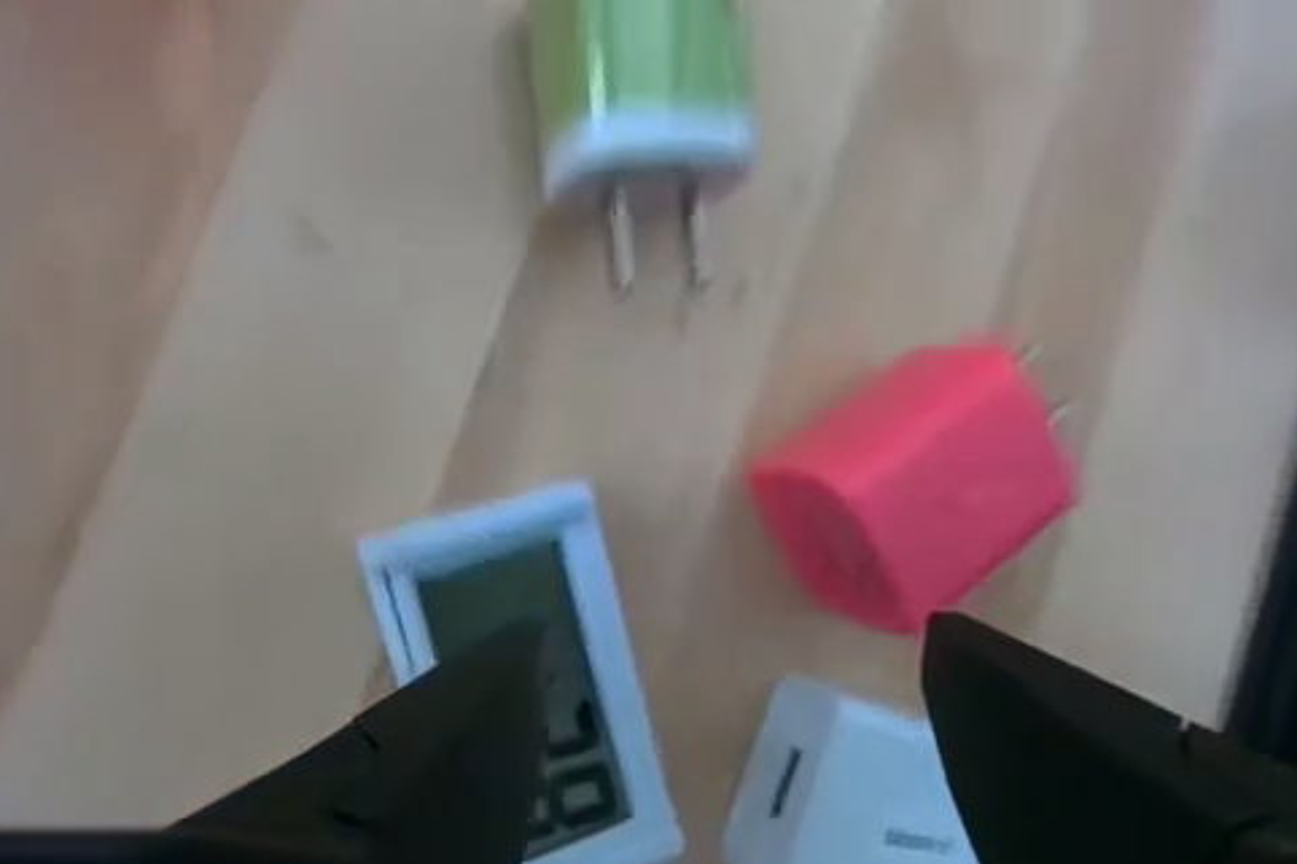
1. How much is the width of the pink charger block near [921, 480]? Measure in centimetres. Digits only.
4.9
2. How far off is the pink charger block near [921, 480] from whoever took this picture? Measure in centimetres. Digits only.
12.8
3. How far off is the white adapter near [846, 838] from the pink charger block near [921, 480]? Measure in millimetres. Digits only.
58
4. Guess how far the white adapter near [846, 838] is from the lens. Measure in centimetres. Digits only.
13.8
